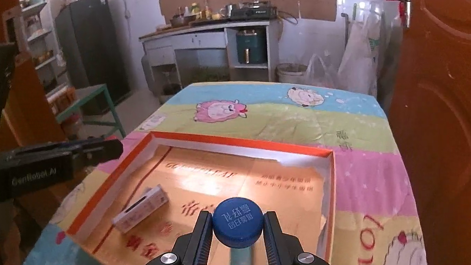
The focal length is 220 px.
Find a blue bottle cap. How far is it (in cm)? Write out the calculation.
Position in the image: (238, 217)
Edge pixels: (237, 197), (237, 248)
Apparent size = 248 - 197 = 51 px
Real size ≈ 2.9 cm
Distance from the camera = focal length * real size / apparent size = 220 * 2.9 / 51 = 12.5 cm
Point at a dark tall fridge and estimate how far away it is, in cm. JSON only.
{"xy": [86, 31], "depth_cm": 158.8}
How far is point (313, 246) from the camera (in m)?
0.198
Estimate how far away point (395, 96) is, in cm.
74.3
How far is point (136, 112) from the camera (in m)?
2.044
